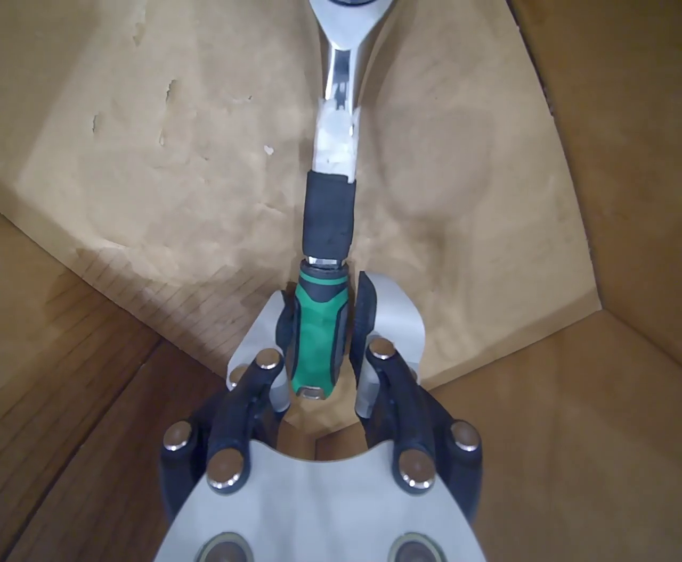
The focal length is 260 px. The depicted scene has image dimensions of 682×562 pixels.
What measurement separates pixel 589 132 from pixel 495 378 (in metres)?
0.132

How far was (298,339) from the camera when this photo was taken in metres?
0.109

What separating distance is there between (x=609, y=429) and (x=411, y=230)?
12.5 cm

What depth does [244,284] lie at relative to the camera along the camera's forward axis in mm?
132

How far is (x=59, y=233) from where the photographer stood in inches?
4.59

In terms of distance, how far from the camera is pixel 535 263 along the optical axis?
124 millimetres

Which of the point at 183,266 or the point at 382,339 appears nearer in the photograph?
the point at 382,339

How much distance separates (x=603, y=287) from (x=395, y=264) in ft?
0.375

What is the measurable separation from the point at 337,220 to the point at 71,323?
0.136m

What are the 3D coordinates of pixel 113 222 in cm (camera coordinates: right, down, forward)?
(-10.2, -2.6, 11.4)

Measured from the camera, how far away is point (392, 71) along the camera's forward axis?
8.6cm

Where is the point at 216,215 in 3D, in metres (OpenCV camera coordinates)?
(-0.053, -0.027, 0.113)

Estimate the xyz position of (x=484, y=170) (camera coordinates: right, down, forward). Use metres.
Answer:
(0.061, -0.044, 0.102)

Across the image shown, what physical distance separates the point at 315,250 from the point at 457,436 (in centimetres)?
7.5

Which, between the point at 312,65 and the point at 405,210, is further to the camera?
the point at 405,210

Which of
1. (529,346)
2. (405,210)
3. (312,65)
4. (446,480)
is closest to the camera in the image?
(446,480)

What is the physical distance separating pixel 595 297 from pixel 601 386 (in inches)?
1.92

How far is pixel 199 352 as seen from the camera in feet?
0.519

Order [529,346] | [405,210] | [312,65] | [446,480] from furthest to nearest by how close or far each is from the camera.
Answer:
1. [529,346]
2. [405,210]
3. [312,65]
4. [446,480]

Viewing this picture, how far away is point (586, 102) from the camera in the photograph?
0.250 ft

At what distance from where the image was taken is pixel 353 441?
18.0 cm

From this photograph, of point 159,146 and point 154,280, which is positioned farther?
point 154,280

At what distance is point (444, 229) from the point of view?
116 millimetres
